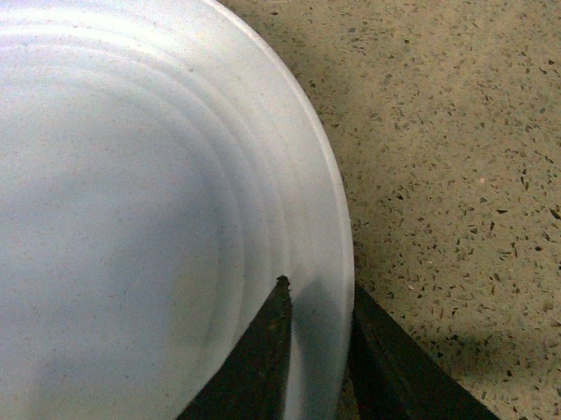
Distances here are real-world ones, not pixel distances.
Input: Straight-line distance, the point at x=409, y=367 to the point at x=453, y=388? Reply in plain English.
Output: Close to 0.008 meters.
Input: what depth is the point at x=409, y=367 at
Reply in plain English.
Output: I'd say 0.066 meters.
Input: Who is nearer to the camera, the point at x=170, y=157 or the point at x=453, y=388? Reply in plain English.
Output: That would be the point at x=453, y=388.
